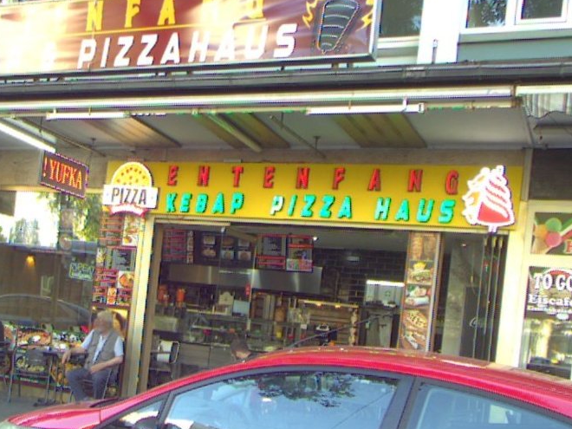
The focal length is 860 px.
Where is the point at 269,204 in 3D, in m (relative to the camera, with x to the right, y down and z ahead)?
(-0.22, -0.10, 10.32)

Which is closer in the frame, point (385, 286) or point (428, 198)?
point (428, 198)

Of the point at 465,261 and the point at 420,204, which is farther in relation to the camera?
the point at 465,261

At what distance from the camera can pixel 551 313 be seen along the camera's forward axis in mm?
9257

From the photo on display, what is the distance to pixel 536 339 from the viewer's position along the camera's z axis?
9.26 m

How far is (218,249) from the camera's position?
1414 centimetres

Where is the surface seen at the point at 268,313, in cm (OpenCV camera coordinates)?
(-36, 176, 1607)

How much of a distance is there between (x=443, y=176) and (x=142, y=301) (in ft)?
12.6

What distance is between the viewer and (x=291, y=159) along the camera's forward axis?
34.2 ft

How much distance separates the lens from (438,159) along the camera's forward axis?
32.4 ft

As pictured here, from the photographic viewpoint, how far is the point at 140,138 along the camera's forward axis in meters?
10.6

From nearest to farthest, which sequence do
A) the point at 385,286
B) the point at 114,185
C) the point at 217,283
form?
1. the point at 114,185
2. the point at 217,283
3. the point at 385,286

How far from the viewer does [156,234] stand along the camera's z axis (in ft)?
35.9

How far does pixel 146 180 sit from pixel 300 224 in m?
2.10

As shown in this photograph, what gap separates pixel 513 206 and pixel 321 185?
6.73 feet

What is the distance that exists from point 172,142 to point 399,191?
2774 mm

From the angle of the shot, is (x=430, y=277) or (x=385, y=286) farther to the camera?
(x=385, y=286)

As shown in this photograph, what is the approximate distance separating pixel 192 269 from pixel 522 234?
26.1ft

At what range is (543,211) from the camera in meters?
9.43

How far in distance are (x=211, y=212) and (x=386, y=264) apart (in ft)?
19.7

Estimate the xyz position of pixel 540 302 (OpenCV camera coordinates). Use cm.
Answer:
(251, 89, 928)

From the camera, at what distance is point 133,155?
1107cm

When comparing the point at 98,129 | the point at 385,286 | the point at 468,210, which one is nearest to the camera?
the point at 468,210
